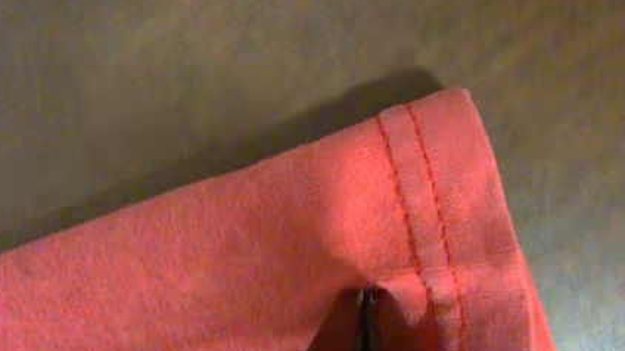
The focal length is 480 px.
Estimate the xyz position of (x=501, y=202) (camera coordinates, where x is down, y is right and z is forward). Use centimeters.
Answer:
(0.5, 3.7, 9.2)

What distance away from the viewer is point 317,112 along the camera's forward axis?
0.332ft

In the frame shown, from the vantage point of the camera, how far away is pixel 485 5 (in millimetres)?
99

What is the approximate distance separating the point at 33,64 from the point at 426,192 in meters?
0.087

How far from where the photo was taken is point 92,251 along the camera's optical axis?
4.03 inches

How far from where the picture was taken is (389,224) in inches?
3.68

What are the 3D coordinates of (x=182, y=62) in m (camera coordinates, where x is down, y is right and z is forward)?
(-0.024, -0.027, 0.103)

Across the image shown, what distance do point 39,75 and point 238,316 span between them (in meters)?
0.065

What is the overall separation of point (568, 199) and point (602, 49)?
0.111 feet

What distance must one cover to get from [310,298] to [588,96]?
73 mm

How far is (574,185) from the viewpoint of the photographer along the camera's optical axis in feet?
0.317

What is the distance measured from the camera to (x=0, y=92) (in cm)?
10.6

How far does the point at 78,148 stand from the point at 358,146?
5.9cm

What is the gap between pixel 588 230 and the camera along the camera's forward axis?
0.316ft

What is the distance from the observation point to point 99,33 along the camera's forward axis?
0.105 m

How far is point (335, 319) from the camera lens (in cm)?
8.1

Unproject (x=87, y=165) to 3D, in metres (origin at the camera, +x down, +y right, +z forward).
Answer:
(-0.002, -0.046, 0.104)
